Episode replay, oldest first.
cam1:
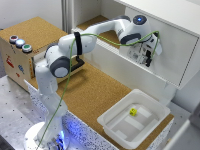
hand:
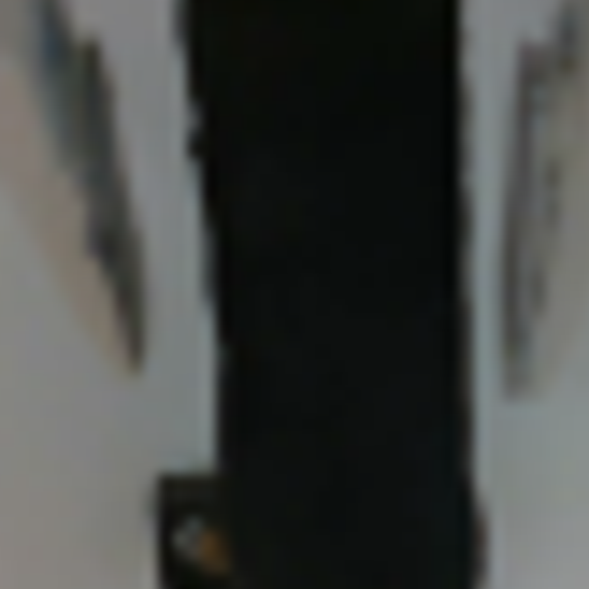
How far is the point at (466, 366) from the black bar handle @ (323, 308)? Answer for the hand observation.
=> 2.3cm
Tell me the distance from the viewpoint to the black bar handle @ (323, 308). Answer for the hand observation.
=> 16.1cm
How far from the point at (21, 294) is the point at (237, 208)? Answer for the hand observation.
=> 8.9cm
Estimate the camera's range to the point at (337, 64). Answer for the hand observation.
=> 15.2cm
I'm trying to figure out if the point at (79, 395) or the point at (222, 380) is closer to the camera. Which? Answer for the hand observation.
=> the point at (222, 380)
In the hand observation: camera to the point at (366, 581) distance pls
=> 17.4cm
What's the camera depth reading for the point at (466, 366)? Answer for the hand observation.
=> 17.5cm
